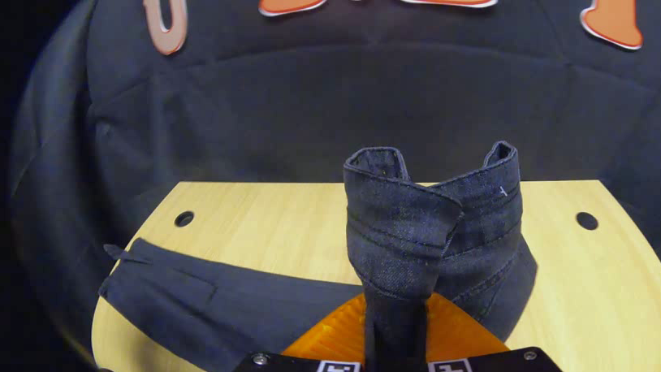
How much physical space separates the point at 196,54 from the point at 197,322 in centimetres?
51.3

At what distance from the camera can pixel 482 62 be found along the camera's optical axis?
1.078 ft

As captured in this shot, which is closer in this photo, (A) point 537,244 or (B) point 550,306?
(B) point 550,306

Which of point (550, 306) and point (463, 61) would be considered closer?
point (550, 306)

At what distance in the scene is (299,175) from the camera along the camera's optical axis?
21.63 inches

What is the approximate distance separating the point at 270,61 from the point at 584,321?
2.089ft

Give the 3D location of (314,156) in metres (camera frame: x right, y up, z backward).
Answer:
(-0.034, 0.069, -0.537)

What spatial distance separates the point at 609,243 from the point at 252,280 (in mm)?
516

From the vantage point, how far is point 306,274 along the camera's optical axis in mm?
297

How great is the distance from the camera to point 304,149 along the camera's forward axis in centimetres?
53.1

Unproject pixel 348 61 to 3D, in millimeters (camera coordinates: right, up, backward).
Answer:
(21, 239, -399)

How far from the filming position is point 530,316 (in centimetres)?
18.2

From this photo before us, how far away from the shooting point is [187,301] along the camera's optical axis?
0.881 ft

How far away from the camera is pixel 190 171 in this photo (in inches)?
25.02

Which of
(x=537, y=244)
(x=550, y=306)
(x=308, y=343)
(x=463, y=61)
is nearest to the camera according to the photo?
(x=308, y=343)

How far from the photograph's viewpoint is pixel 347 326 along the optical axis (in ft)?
0.317

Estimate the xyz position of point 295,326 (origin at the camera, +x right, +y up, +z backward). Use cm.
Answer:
(-4.3, -16.1, -23.2)

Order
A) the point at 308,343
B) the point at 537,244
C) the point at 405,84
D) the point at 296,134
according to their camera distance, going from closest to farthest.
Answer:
the point at 308,343
the point at 537,244
the point at 405,84
the point at 296,134

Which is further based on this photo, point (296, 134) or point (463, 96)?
point (296, 134)

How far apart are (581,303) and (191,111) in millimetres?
779

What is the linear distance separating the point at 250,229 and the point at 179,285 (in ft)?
0.493

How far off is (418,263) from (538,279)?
0.838 ft

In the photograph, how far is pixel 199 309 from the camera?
258 mm
